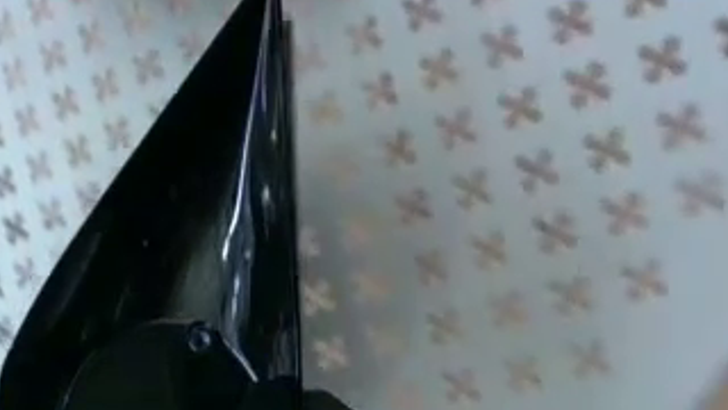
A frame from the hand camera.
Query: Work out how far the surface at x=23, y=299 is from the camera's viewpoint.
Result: approx. 16.8 centimeters
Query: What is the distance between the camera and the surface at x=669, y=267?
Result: approx. 13.3 centimeters
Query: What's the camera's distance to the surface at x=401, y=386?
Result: approx. 14.4 centimeters
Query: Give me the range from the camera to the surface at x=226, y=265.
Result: approx. 12.0 centimeters
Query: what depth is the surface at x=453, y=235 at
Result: approx. 14.3 centimeters
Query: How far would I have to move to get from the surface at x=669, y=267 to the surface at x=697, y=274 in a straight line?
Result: approx. 0.4 centimeters
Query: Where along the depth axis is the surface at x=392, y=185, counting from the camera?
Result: approx. 14.6 centimeters
